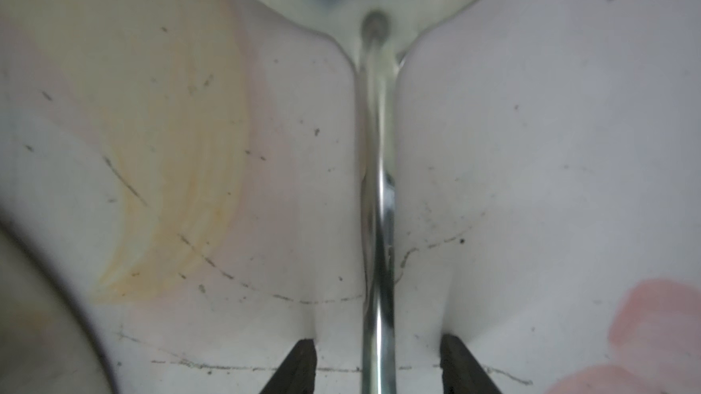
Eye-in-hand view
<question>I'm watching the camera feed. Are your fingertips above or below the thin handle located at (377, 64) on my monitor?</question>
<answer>Below.</answer>
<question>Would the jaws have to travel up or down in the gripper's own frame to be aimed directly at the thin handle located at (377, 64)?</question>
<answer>Up.</answer>
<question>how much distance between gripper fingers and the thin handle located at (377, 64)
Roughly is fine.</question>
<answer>3 in.</answer>
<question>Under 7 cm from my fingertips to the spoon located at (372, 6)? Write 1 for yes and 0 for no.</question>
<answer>0</answer>
